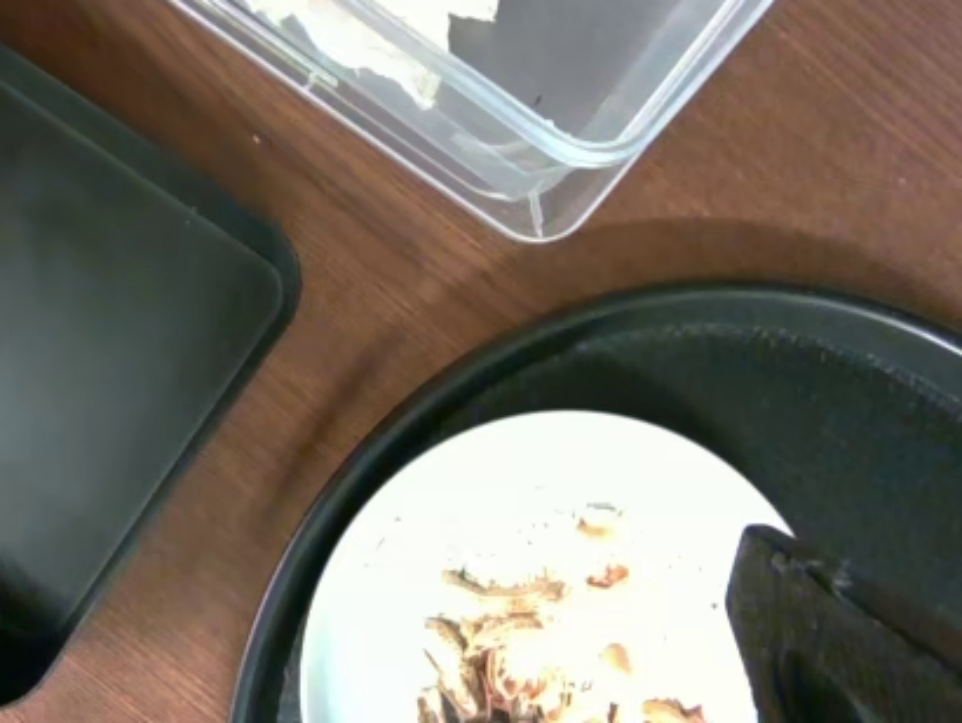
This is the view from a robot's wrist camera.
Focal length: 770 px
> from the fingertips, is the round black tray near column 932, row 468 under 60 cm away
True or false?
True.
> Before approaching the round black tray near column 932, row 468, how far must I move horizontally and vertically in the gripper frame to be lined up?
Right: 21.6 cm / down: 11.1 cm.
